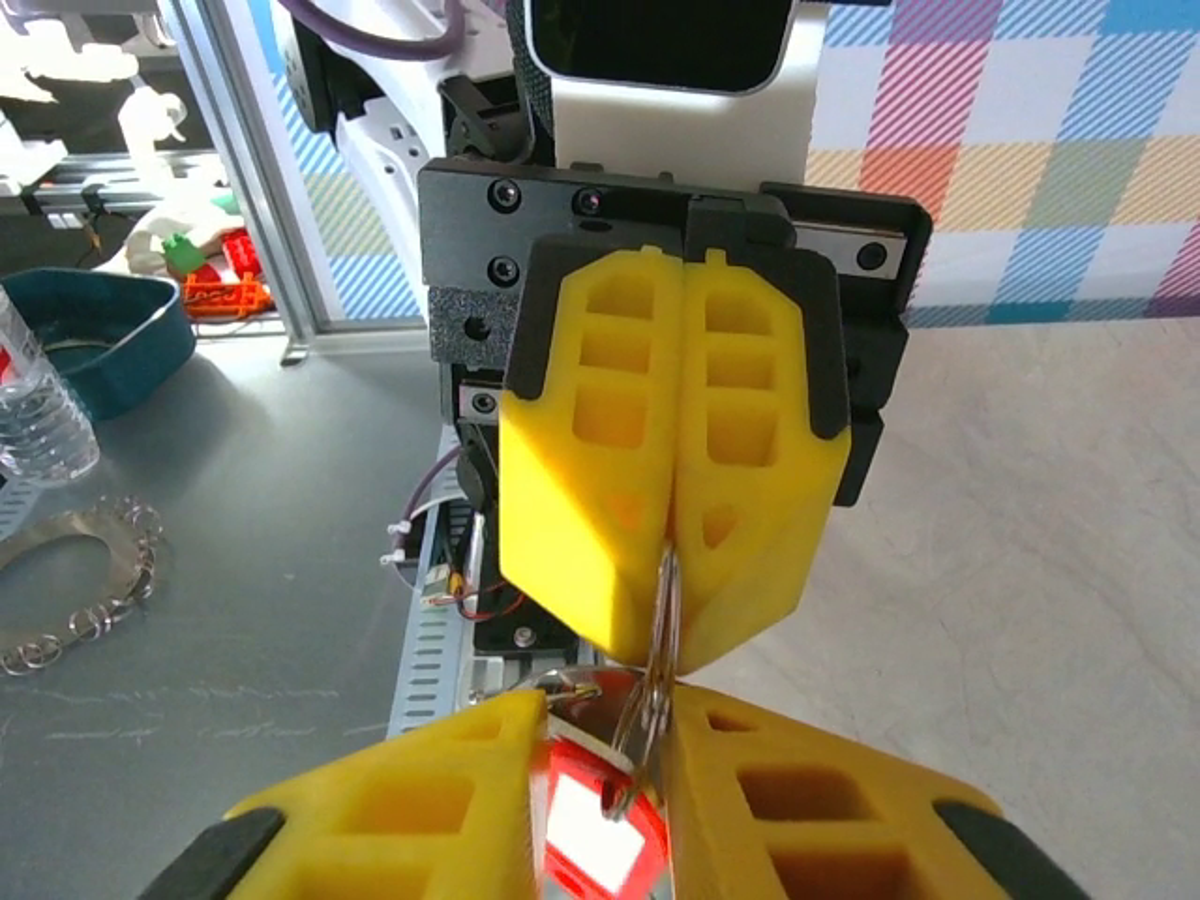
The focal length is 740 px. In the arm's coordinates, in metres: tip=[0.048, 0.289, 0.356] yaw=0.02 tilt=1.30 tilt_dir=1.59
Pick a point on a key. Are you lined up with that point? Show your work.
Key: at (587, 825)
Spot straight below the gripper: (603, 768)
Gap right in the image ≈ -0.003 m
Gap up in the image ≈ -0.002 m
Image right, in the arm's axes = (cos(yaw), sin(yaw)) = (cos(0.02), sin(0.02)) = (1.000, 0.020)
Image up, in the arm's axes = (-sin(yaw), cos(yaw)) = (-0.020, 1.000)
Move = gap right × image right + gap up × image up = -0.003 × (1.000, 0.020) + (-0.002) × (-0.020, 1.000) = (-0.003, -0.002) m
Goal = tip + move = (0.048, 0.289) + (-0.003, -0.002) = (0.045, 0.287) m
Distance to move = √((-0.003)² + (-0.002)²) = 0.004 m
Lined up (within 0.02 m)? 0.004 < 0.02, so yes
